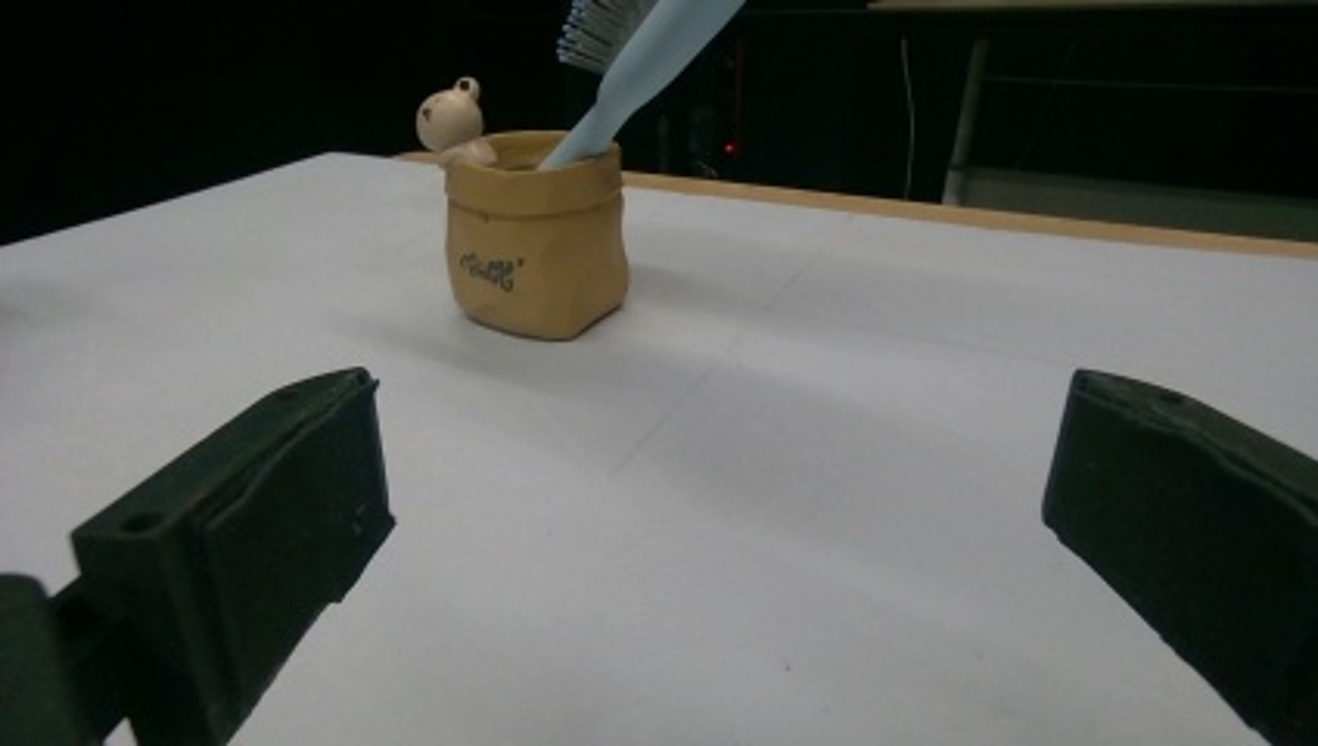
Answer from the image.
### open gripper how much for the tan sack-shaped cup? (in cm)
7.5cm.

